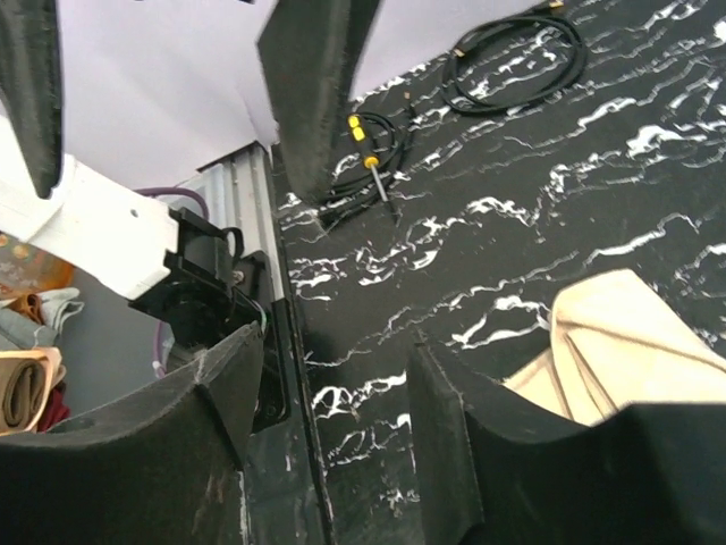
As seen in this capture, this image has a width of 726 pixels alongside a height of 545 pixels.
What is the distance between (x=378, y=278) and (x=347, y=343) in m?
0.069

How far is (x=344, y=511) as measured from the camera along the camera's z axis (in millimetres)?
363

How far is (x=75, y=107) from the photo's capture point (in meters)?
0.562

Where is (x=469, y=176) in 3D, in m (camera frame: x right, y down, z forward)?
(0.104, -0.094, 0.486)

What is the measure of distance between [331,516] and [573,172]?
0.352 m

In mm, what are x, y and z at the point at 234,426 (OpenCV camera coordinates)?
(-30, 35, 112)

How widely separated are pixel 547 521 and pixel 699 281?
372mm

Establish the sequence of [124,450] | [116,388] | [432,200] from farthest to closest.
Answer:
[116,388] > [432,200] > [124,450]

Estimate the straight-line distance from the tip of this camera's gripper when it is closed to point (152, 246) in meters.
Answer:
0.248

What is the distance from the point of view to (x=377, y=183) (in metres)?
0.508

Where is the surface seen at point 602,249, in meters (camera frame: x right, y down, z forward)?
(0.190, -0.018, 0.392)

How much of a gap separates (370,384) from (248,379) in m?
0.289

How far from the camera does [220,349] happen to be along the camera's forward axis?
0.396 ft

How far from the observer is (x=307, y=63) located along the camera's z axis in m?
0.151

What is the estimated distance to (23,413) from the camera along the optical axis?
1.644 ft

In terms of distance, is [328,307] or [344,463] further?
[328,307]

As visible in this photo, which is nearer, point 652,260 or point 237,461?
point 237,461

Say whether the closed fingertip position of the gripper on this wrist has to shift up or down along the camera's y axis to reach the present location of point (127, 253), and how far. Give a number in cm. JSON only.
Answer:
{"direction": "up", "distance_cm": 3.2}

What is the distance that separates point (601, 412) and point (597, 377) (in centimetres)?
2.3

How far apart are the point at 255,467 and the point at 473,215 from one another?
295mm

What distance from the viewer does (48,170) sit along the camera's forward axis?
10.8 centimetres

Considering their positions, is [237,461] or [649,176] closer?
[237,461]

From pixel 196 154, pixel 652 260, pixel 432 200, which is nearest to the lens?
pixel 652 260

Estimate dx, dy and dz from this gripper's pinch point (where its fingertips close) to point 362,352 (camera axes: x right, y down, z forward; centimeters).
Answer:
(0.9, 5.1, 28.0)

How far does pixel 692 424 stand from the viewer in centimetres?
3.3

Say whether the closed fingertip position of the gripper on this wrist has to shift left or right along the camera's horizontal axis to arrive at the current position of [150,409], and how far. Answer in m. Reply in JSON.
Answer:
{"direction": "left", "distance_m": 0.026}

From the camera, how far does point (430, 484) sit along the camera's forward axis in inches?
4.04
